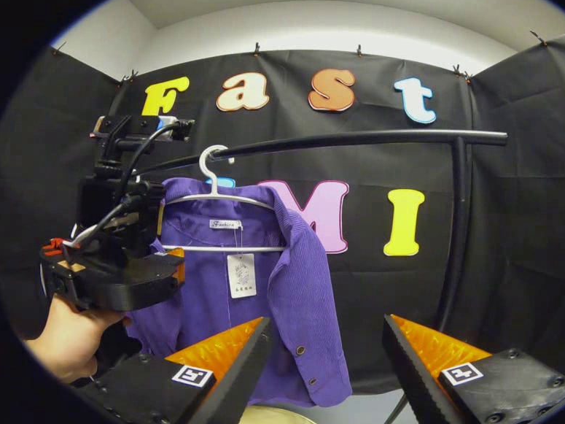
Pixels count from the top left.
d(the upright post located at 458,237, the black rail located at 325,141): 8.0 inches
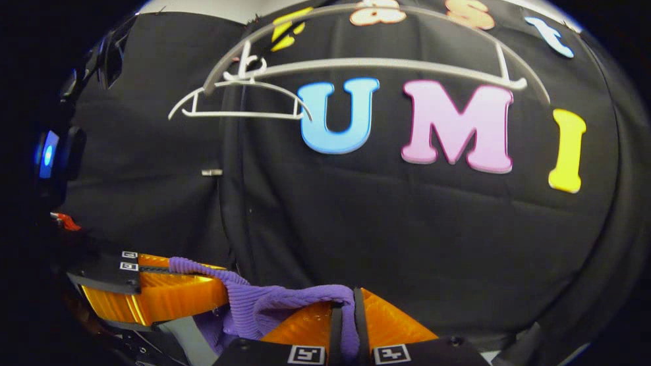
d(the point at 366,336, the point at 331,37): 37.5 inches
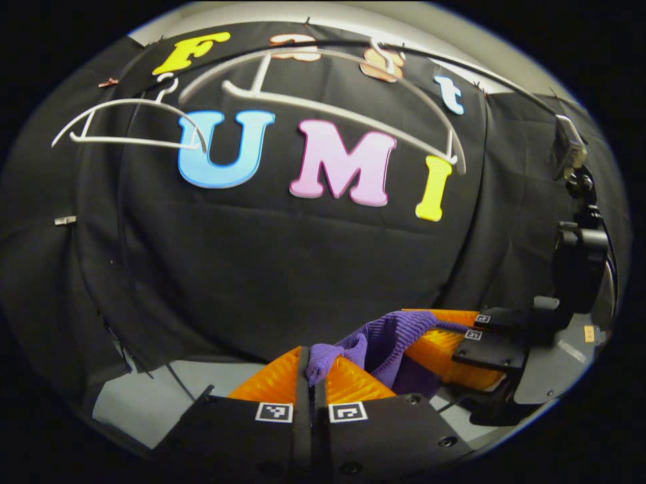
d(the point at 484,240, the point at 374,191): 25.0 inches
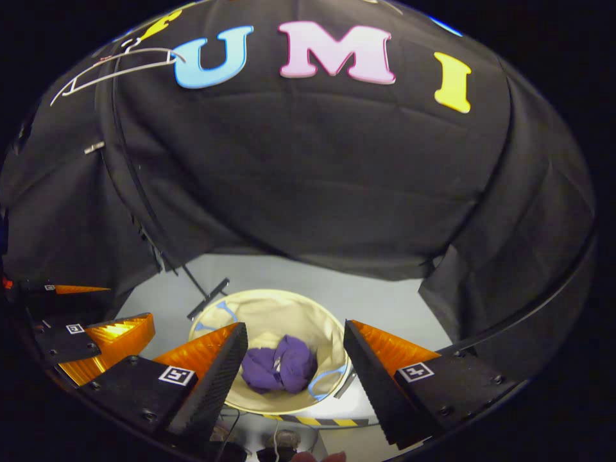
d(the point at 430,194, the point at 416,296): 22.7 inches
